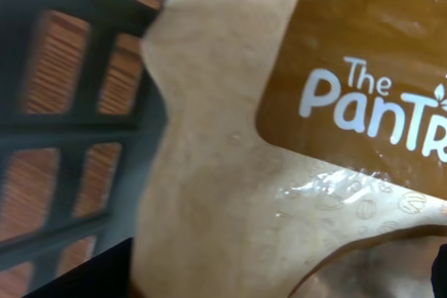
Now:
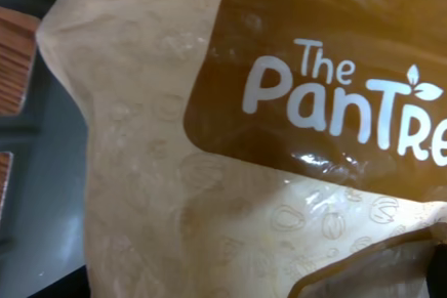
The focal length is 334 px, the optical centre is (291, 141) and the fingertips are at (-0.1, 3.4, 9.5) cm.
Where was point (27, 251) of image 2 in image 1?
[121, 223]
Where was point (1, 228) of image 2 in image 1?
[107, 204]
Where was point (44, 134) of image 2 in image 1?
[140, 132]
